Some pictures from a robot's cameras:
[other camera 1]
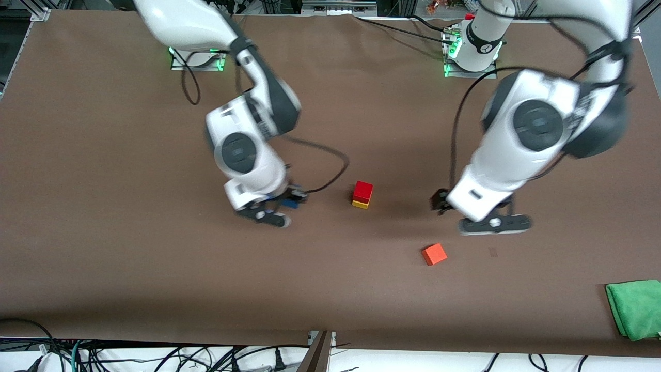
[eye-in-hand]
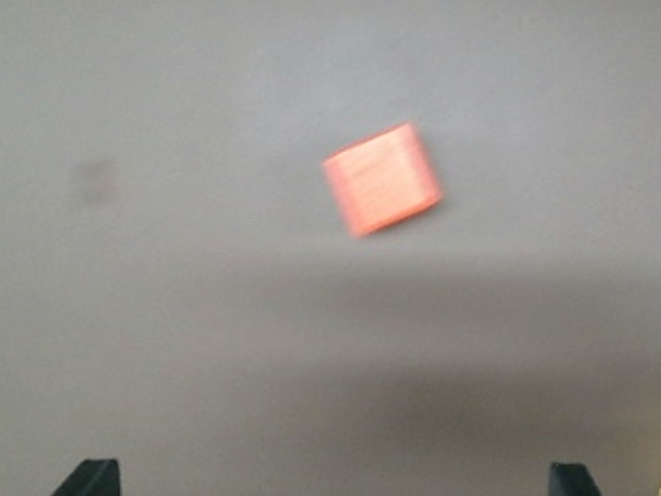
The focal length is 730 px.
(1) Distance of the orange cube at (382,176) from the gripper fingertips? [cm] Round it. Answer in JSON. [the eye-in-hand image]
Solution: {"value_cm": 27}
